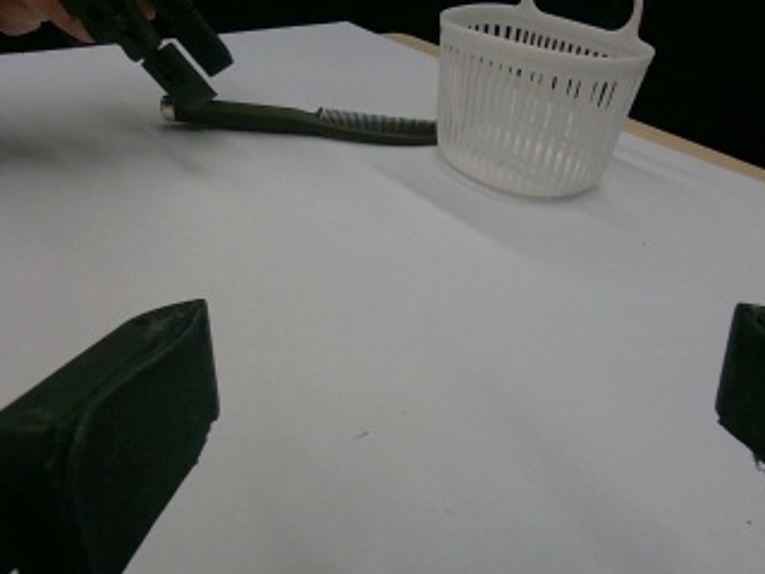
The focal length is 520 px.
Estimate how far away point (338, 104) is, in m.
0.454
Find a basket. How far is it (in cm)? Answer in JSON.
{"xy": [541, 72], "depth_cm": 29.4}
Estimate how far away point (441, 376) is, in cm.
21.9
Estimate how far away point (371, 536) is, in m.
0.164
